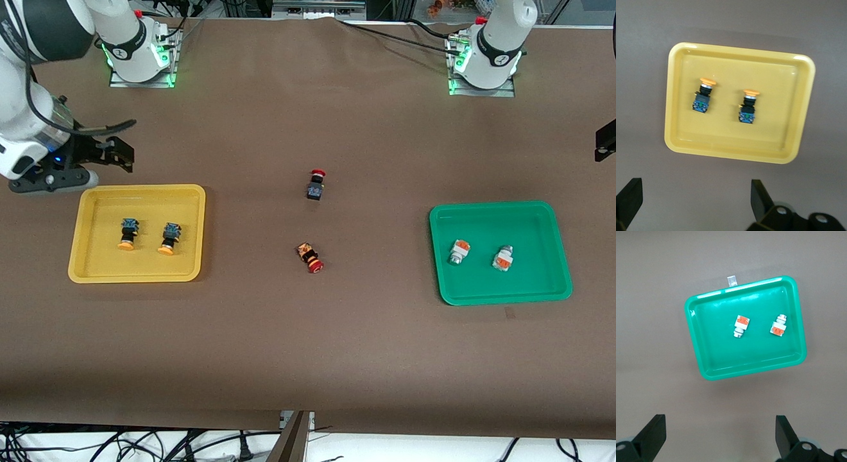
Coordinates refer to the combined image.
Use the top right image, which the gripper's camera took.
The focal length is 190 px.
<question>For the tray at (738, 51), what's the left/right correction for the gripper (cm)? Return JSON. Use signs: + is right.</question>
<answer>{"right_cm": 7.5}</answer>
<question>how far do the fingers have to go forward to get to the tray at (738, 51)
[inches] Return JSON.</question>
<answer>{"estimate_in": 10.9}</answer>
